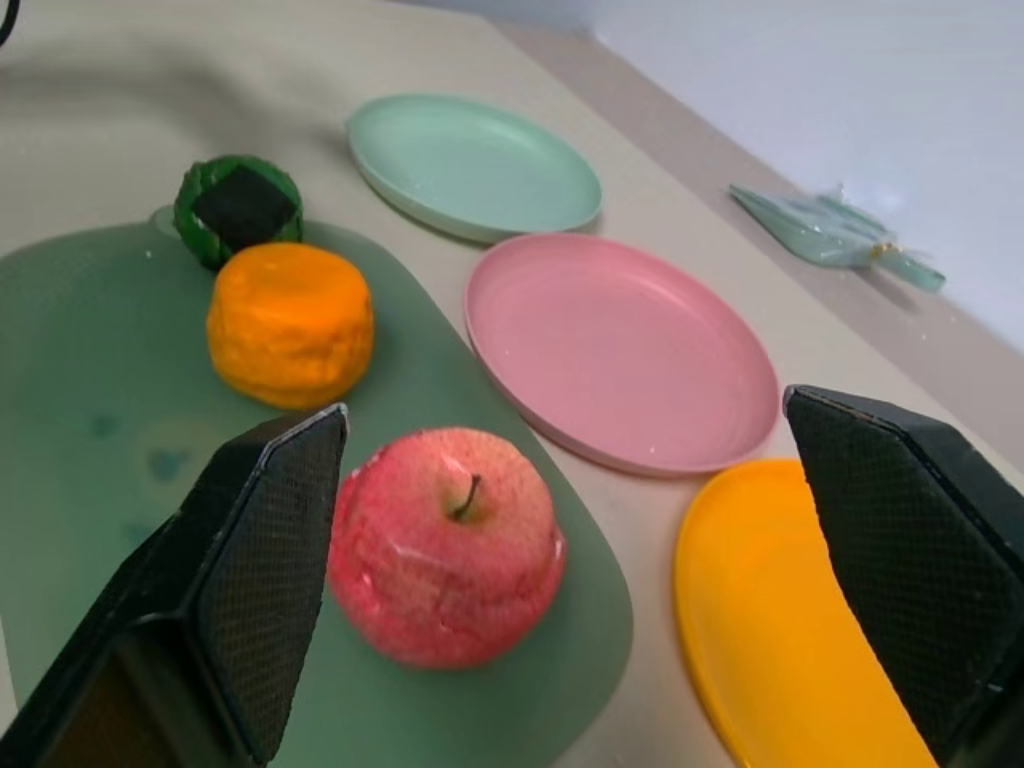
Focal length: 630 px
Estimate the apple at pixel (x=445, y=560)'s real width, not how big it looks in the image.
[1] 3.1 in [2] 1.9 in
1
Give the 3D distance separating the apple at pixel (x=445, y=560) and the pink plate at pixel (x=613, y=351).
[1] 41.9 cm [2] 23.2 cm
2
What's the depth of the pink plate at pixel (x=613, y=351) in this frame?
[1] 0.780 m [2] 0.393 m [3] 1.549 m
2
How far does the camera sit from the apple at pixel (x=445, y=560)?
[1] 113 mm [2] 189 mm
2
